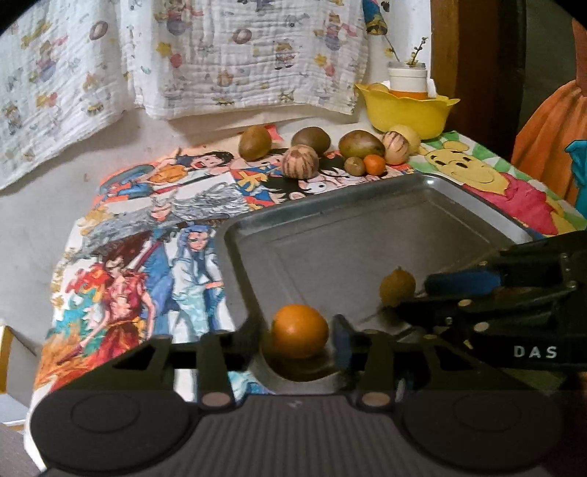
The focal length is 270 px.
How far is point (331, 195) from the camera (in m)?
0.301
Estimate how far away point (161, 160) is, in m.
0.457
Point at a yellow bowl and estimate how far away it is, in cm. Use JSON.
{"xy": [426, 116], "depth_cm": 42.0}
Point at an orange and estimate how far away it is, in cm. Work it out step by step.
Pixel: (298, 328)
Opposite edges: (299, 304), (299, 358)
Apparent span = 358 - 304 = 54 px
True span ≈ 2.9 cm
Distance from the camera = focal length · true span / apparent span = 270 · 2.9 / 54 = 14.5 cm
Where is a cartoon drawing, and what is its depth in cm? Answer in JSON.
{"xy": [510, 194], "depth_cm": 32.8}
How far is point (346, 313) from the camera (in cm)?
19.4
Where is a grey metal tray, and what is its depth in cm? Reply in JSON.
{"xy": [325, 250], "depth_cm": 24.9}
